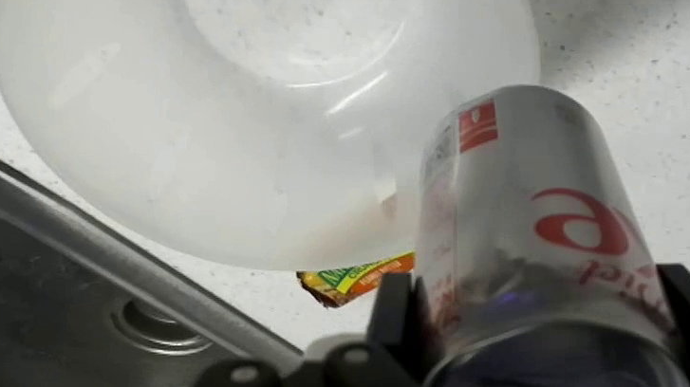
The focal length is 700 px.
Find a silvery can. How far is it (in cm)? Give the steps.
Location: (531, 201)
Endpoints: (426, 311), (649, 254)
Size in pixels = sqrt((649 - 426)^2 + (311 - 254)^2) = 230 px
True size: about 4.9 cm
Depth = focal length * true size / size in pixels = 700 * 4.9 / 230 = 14.9 cm
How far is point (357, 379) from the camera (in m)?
0.12
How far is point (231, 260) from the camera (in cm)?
33.4
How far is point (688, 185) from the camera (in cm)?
42.4
